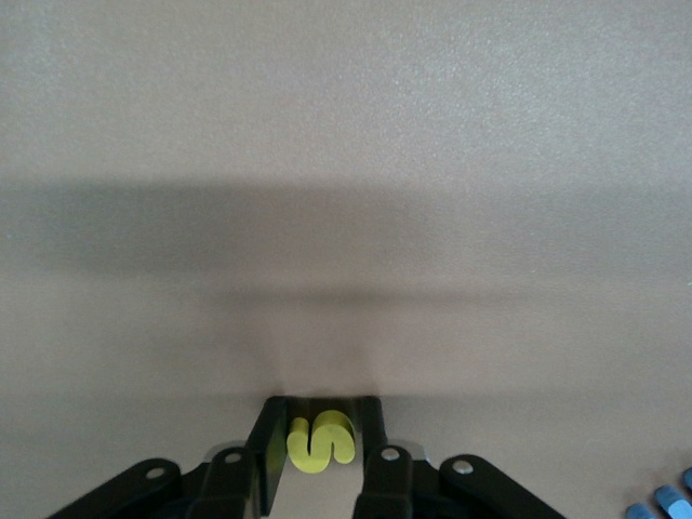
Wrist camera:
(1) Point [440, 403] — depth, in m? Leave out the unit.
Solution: 0.154
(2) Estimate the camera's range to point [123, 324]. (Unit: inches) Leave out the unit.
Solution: 5.6
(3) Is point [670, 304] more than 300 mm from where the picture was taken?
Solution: No.
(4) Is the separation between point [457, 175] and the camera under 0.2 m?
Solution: Yes.
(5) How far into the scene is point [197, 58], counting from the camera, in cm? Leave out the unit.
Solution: 12.3
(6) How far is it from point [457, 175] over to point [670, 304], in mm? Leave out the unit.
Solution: 91
